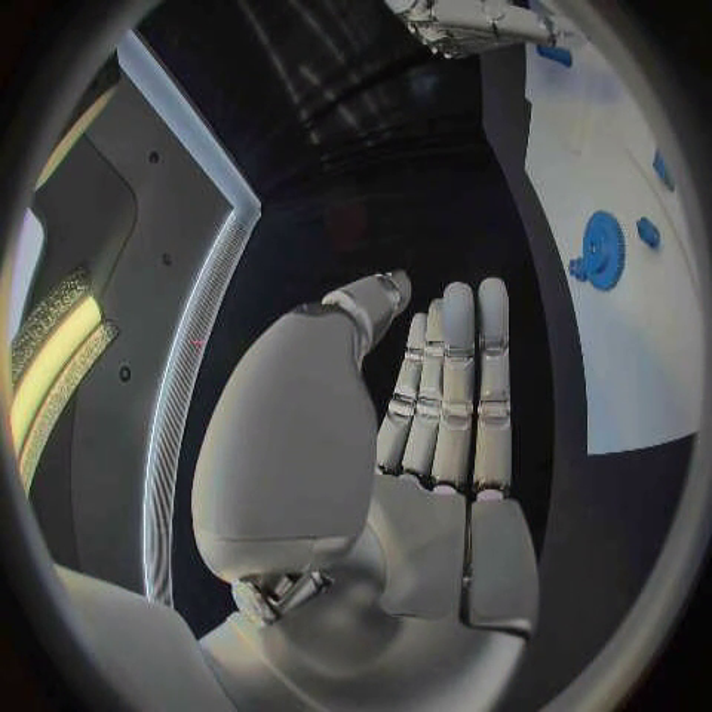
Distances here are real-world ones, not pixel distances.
dist point (220, 261) to point (260, 226): 13.7 inches.
dist point (340, 193) to point (189, 408): 59.4 inches.
dist point (236, 180) to point (227, 287): 25.3 inches.
lens-to-point (227, 287) distance: 47.2 inches.
lens-to-point (189, 408) distance: 43.9 inches.
camera range to point (236, 180): 42.4 inches.
